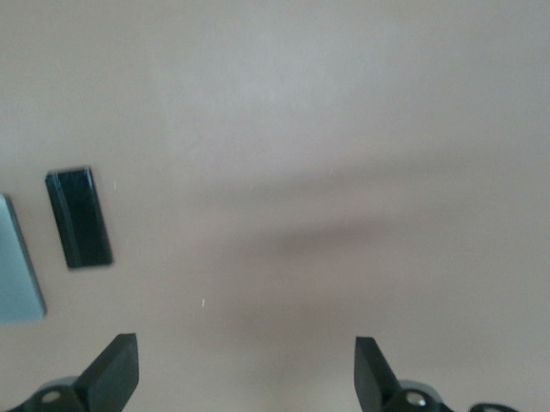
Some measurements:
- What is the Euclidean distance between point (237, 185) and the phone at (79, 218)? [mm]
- 254 millimeters.
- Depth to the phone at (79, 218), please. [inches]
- 22 inches.
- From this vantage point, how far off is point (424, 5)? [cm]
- 48 centimeters.
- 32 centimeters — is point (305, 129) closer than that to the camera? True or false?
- False.
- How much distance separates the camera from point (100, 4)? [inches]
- 20 inches.
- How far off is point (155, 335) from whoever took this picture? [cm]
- 61 centimeters.
